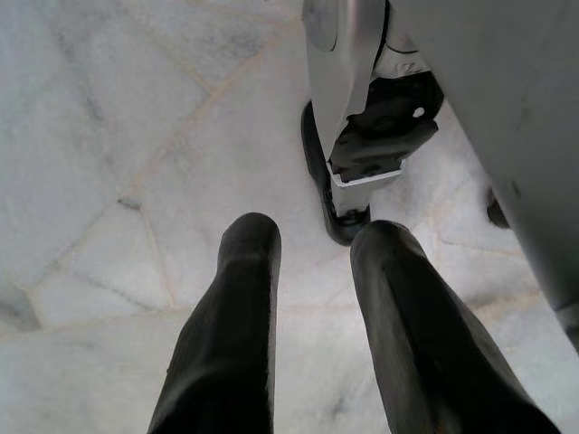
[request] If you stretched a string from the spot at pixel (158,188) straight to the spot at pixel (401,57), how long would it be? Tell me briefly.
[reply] About 41.6 cm, straight-line.
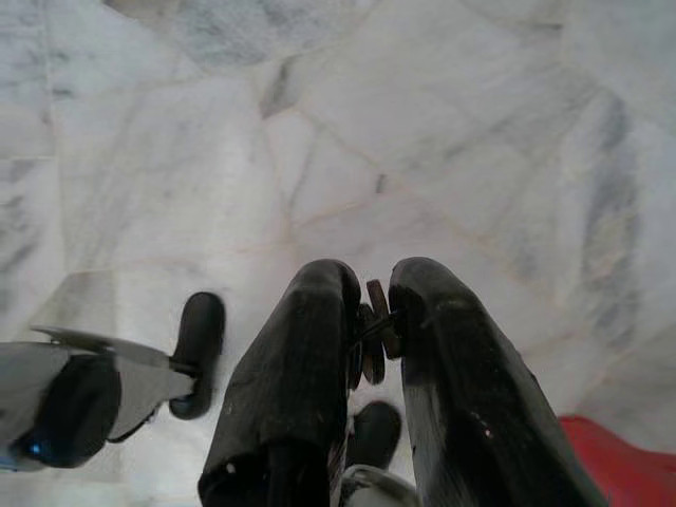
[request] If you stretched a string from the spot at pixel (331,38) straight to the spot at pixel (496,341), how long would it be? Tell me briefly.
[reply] About 78.0 cm, straight-line.
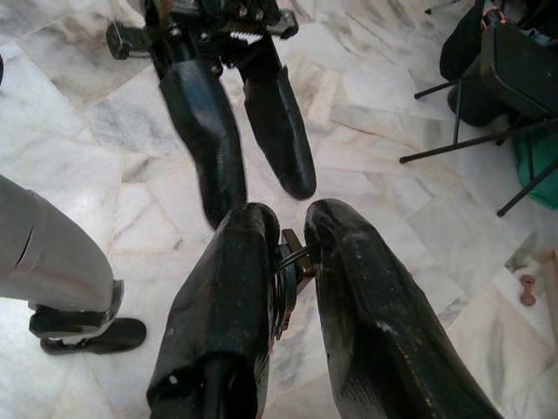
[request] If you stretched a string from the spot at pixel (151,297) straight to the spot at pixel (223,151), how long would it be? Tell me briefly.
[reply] About 76.3 cm, straight-line.
